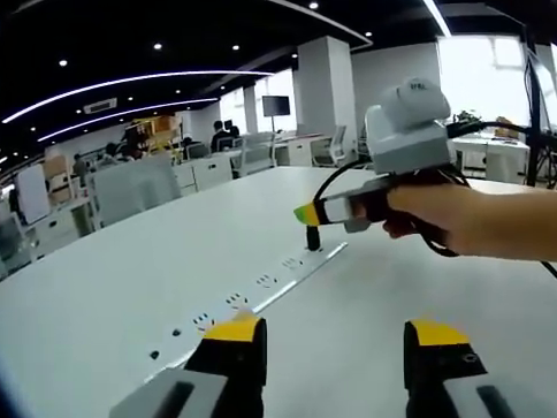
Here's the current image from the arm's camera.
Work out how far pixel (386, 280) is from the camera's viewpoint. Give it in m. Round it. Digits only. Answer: 0.2
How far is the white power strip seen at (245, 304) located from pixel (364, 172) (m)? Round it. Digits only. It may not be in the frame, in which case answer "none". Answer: 0.6
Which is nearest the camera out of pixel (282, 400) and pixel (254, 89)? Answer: pixel (282, 400)
